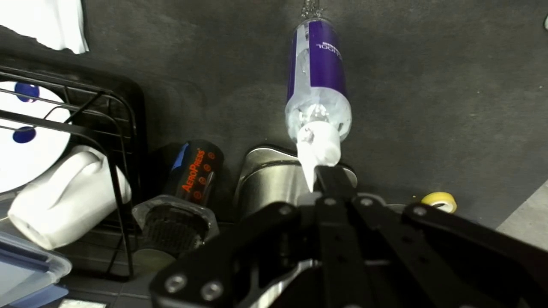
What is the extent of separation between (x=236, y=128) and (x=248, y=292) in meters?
0.331

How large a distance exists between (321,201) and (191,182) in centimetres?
27.6

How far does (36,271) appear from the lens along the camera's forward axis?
1.133 feet

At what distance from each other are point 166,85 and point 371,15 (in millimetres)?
244

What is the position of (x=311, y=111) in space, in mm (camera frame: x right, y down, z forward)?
(24, -28, 201)

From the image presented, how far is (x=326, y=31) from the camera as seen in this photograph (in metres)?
0.284

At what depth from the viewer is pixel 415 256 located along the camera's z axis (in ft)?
0.291

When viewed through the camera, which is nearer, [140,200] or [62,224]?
[62,224]

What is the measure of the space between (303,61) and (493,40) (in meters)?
0.206

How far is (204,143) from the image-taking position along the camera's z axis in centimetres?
43.4

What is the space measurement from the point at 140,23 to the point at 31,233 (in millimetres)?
257

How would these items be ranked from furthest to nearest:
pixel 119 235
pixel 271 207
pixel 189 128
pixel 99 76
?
1. pixel 119 235
2. pixel 189 128
3. pixel 99 76
4. pixel 271 207

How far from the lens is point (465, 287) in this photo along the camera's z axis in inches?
2.95

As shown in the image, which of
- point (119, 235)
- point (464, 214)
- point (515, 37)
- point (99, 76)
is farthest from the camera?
point (119, 235)

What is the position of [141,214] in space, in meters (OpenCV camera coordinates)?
(-0.152, 0.069, 0.358)

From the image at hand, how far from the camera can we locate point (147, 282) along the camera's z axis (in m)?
0.496

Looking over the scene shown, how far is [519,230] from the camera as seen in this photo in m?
0.827

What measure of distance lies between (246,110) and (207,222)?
0.145 meters

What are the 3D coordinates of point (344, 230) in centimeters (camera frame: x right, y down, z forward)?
(2.2, 2.4, 10.0)

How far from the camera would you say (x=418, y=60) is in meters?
0.329

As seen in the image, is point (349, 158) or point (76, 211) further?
point (349, 158)

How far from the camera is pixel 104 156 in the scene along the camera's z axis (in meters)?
0.363

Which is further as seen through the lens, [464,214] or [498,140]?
[464,214]
